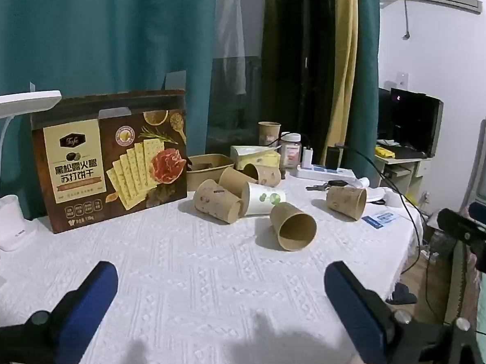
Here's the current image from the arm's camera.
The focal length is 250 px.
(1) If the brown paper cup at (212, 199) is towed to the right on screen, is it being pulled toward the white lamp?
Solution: No.
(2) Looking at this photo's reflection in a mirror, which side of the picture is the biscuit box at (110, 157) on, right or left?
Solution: Right.
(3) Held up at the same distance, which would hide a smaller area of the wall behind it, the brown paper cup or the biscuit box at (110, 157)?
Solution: The brown paper cup.
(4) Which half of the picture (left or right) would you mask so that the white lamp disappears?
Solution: Left.
